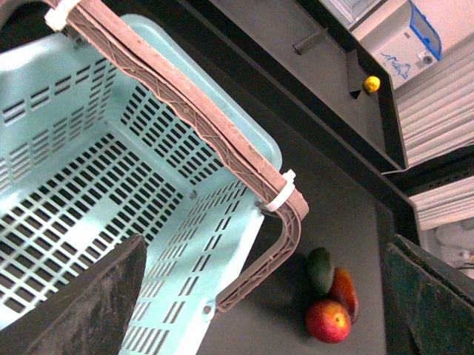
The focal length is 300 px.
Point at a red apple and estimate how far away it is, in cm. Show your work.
Pixel: (328, 319)
Edge pixels: (306, 321), (350, 321)
Size in the image = 350 - 306 = 44 px
Actual size ≈ 8.3 cm
Depth = focal length · actual size / size in the image = 300 · 8.3 / 44 = 56.6 cm
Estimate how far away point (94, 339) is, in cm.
7.1
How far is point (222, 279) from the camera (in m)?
0.287
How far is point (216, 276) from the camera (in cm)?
29.5
